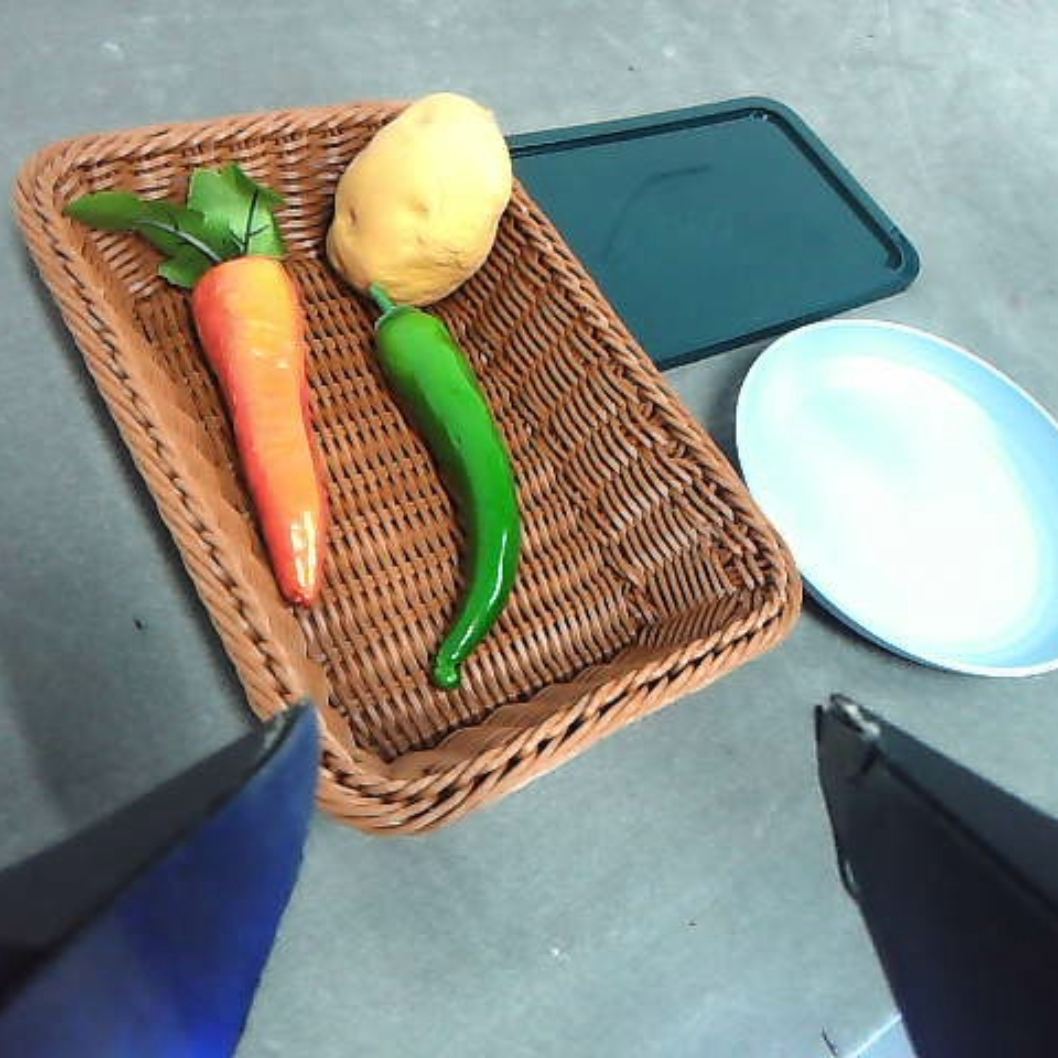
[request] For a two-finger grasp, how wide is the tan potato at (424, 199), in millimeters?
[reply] Around 64 mm, I'd say.
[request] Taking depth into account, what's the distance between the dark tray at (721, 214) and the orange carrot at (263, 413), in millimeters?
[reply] About 316 mm.
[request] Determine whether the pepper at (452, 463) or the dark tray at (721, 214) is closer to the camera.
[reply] The pepper is closest.
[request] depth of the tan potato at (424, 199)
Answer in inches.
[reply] The camera is 16 in from the tan potato at (424, 199).
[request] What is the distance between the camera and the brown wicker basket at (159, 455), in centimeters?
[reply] I'd estimate 32 cm.
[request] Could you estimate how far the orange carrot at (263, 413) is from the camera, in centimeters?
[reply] The depth is 36 cm.
